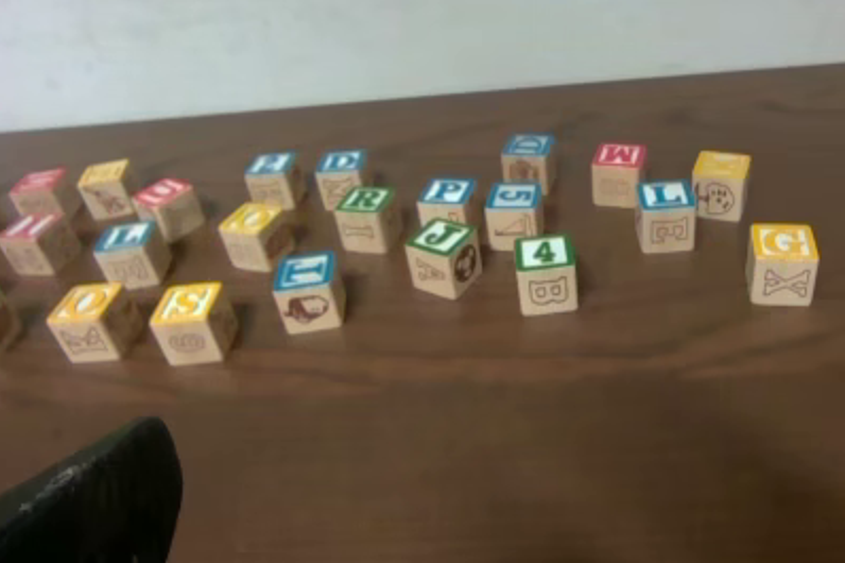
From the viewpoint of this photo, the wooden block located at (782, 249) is 341 millimetres away.
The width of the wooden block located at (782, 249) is 33 millimetres.
